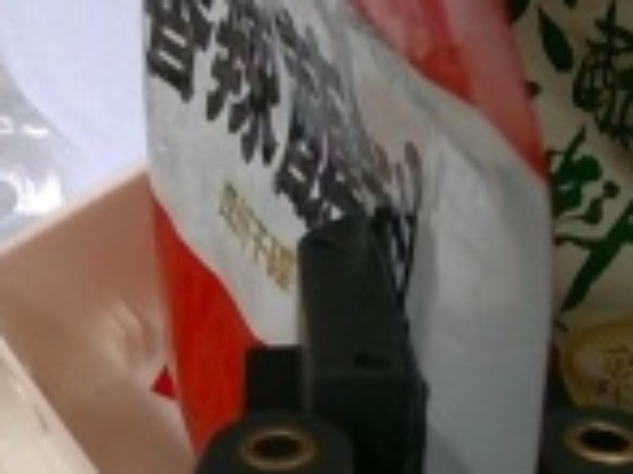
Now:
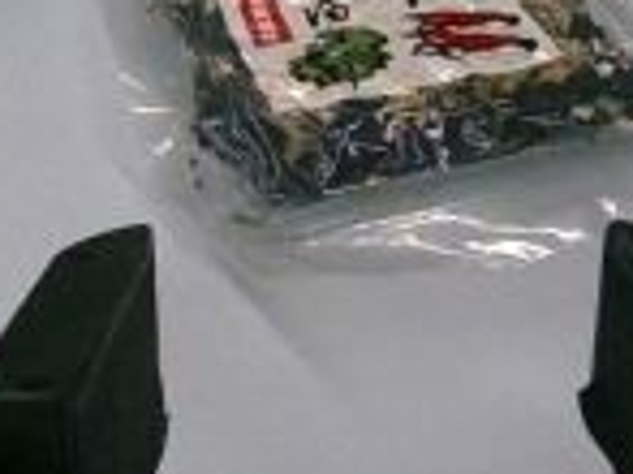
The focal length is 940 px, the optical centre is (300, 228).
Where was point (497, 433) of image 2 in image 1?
out of view
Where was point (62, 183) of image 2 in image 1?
out of view
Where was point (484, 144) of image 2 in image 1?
out of view
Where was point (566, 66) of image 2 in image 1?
out of view
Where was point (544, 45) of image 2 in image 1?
out of view
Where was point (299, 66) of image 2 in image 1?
out of view
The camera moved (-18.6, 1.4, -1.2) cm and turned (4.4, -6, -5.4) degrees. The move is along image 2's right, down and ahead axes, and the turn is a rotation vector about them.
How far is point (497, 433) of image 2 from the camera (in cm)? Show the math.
In image 1: out of view, so can't triangulate
Estimated depth ≈ 22.9 cm
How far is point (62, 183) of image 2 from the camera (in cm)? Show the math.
In image 1: out of view, so can't triangulate
Estimated depth ≈ 28.8 cm
